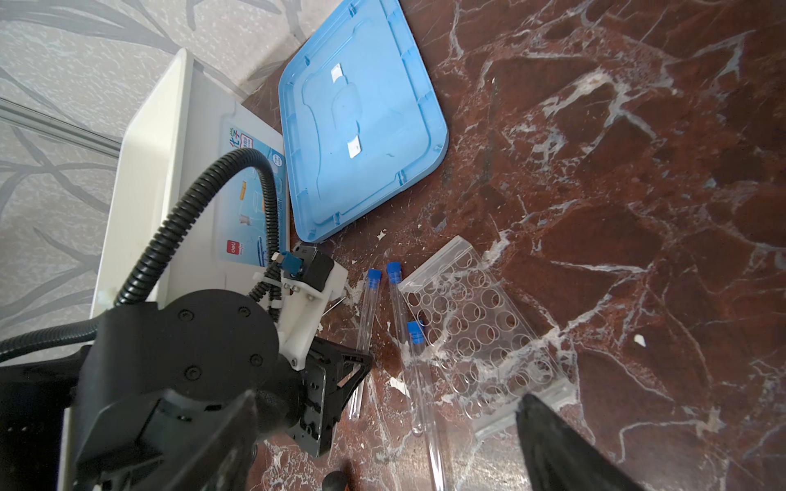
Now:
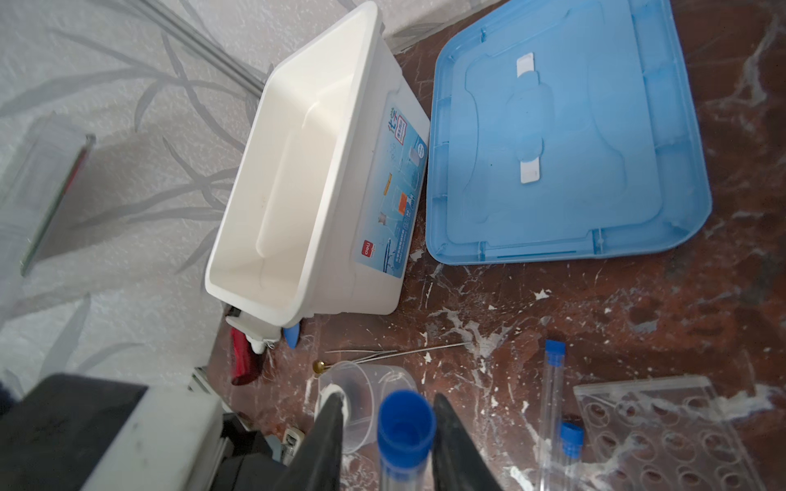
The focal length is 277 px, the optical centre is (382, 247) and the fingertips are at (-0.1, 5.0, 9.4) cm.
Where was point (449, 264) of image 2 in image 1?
[320, 242]
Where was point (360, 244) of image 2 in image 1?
[223, 244]
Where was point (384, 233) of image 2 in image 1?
[251, 232]
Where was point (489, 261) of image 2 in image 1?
[342, 225]
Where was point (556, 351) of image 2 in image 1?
[393, 270]
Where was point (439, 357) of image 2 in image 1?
[328, 322]
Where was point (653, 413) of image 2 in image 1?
[456, 283]
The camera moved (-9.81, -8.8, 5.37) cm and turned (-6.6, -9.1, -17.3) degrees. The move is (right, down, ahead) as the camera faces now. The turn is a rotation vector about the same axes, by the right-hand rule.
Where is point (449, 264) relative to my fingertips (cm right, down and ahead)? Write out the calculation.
Same point in image 1: (320, 242)
Lens distortion: small
Without the rotation = (320, 242) rotated by (6.6, 9.1, 17.3) degrees = (373, 199)
Disparity in x = 373 − 449 = -76 px
Pixels from centre = 373 − 382 = -9 px
Depth = (focal length × move right − pixels from centre × move ahead) / disparity = (277 × (-9.81) − (-9) × 5.37) / (-76) = (-2717.37 − (-48.33)) / (-76) = -2669.04 / (-76) = 35.1 cm
Right of the camera = (x − centre x) × depth / focal length = (449 − 382) × 35.1 / 277 = 8.5 cm
Down from the camera = (y − centre y) × depth / focal length = (264 − 247) × 35.1 / 277 = 2.2 cm
From the fingertips = (right, down, depth) − fingertips = (8.5, 2.2, 35.1) − (-0.1, 5.0, 9.4) = (8.6, -2.8, 25.7) cm
Is that point where the fingertips would close? no
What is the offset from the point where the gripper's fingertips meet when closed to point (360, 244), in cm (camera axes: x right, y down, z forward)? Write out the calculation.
Same point in image 1: (223, 244)
Lens distortion: small
Without the rotation = (223, 244) rotated by (6.6, 9.1, 17.3) degrees = (286, 175)
Disparity in x = 286 − 360 = -74 px
Pixels from centre = 286 − 382 = -96 px
Depth = (focal length × move right − pixels from centre × move ahead) / disparity = (277 × (-9.81) − (-96) × 5.37) / (-74) = (-2717.37 − (-515.52)) / (-74) = -2201.85 / (-74) = 29.8 cm
Right of the camera = (x − centre x) × depth / focal length = (360 − 382) × 29.8 / 277 = -2.4 cm
Down from the camera = (y − centre y) × depth / focal length = (244 − 247) × 29.8 / 277 = -0.3 cm
From the fingertips = (right, down, depth) − fingertips = (-2.4, -0.3, 29.8) − (-0.1, 5.0, 9.4) = (-2.3, -5.3, 20.4) cm
Is that point where the fingertips would close? no
